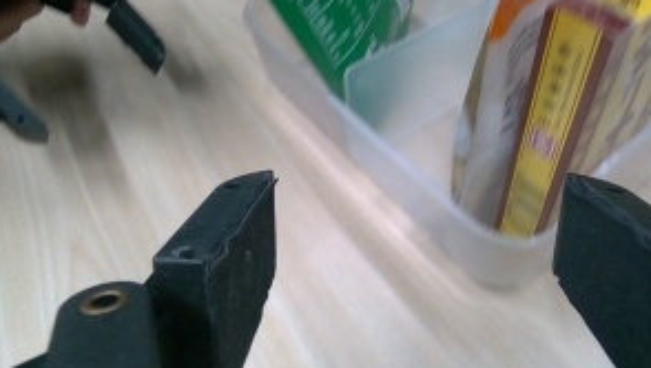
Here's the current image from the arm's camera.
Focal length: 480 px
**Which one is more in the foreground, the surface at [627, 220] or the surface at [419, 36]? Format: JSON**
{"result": "surface at [627, 220]"}

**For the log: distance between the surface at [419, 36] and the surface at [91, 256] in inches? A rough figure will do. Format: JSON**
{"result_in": 8}

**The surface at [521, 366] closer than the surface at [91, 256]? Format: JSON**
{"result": true}

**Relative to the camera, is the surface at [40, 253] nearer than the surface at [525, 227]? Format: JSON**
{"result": false}

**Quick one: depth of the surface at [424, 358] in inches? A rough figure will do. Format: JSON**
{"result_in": 8}

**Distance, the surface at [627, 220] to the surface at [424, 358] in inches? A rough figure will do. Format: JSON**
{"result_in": 6}

